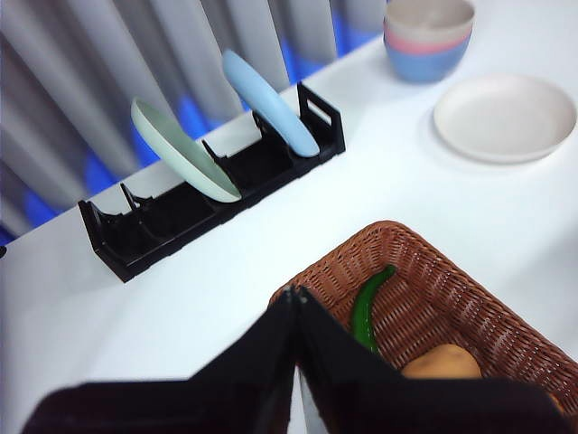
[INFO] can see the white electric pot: Nope
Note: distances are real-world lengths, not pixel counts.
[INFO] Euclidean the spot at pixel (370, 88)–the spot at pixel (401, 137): 0.152 metres
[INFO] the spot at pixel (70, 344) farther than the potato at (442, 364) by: 0.170 metres
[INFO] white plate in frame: Yep
